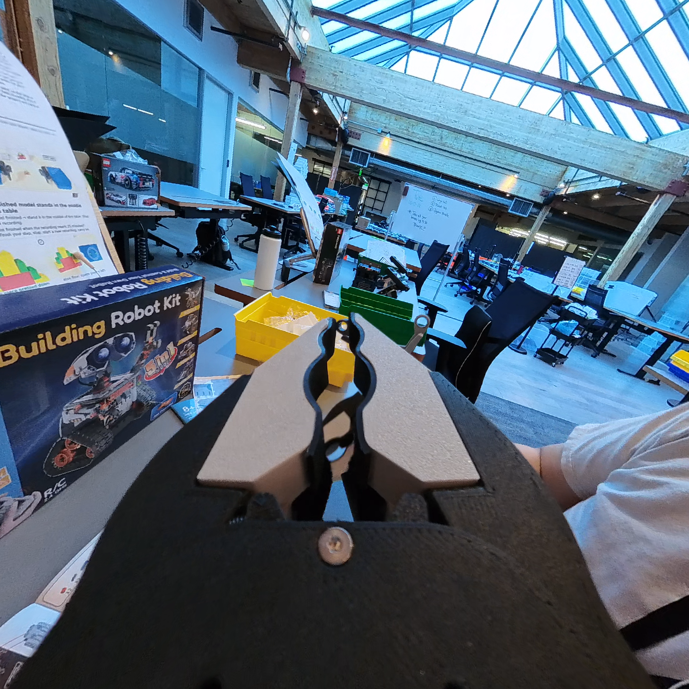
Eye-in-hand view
depth of the spot at pixel column 207, row 237:
327.8 cm
the spot at pixel column 576, row 462 distance from lens:
41.5 cm
the spot at pixel column 28, row 130 vs the spot at pixel column 609, row 425 closest:
the spot at pixel column 28, row 130
depth reading for the spot at pixel column 649, row 622:
25.7 cm
farther from camera (the spot at pixel column 415, row 364 vs the spot at pixel column 588, row 53):
the spot at pixel column 588, row 53
